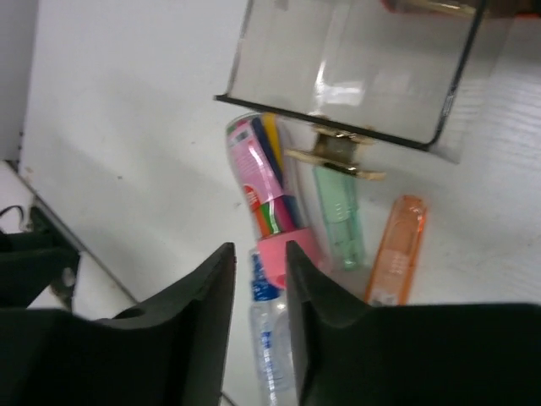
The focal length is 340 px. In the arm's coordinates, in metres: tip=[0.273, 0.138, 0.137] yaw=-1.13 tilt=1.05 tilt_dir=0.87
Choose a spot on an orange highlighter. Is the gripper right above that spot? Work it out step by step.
Orange highlighter: at (393, 270)
Where the gripper would land: (354, 236)
Error right in the image ≈ 0.027 m
Error up in the image ≈ -0.022 m
Image right, in the arm's axes = (cos(yaw), sin(yaw)) = (cos(-1.13), sin(-1.13)) = (0.427, -0.904)
Image up, in the arm's axes = (-sin(yaw), cos(yaw)) = (0.904, 0.427)
Move = error right * image right + error up * image up = 0.027 * (0.427, -0.904) + (-0.022) * (0.904, 0.427) = (-0.008, -0.034) m
Target = tip + move = (0.273, 0.138) + (-0.008, -0.034) = (0.265, 0.104) m
Distance to move = sqrt((-0.008)^2 + (-0.034)^2) = 0.035 m
Lined up (within 0.02 m)? 0.035 >= 0.02, so no
